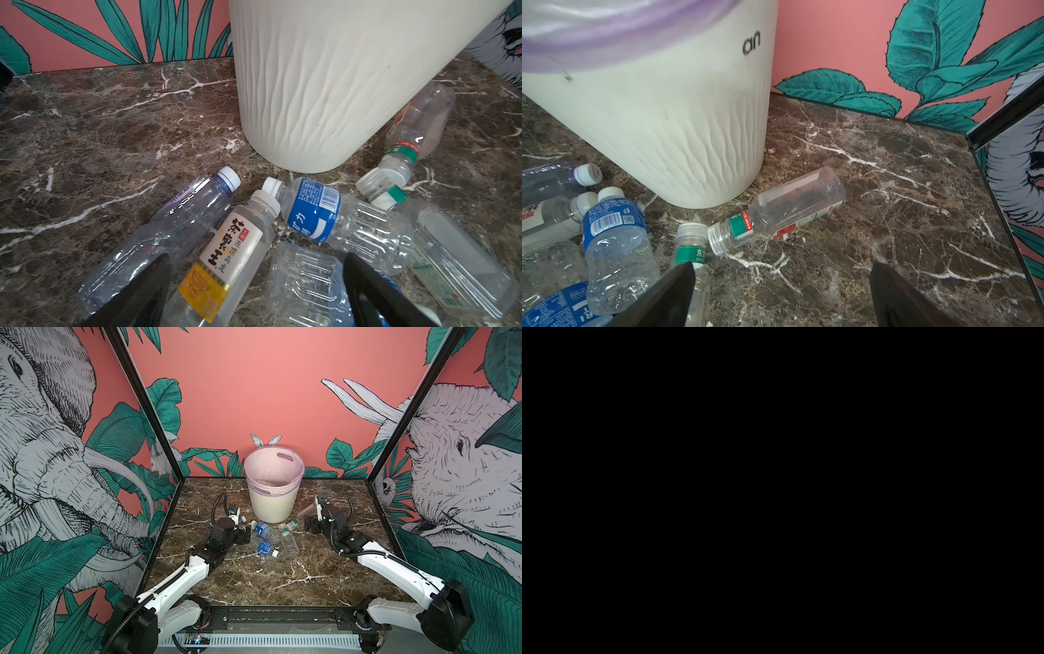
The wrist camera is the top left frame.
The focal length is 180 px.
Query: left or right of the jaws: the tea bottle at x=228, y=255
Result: Left.
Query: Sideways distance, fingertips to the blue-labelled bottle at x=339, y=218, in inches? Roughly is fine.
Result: Right: 4 in.
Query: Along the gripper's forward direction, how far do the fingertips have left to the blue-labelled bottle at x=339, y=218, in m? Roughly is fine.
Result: Roughly 0.08 m.
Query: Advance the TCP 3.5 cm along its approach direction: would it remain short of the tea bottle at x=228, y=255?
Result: Yes.
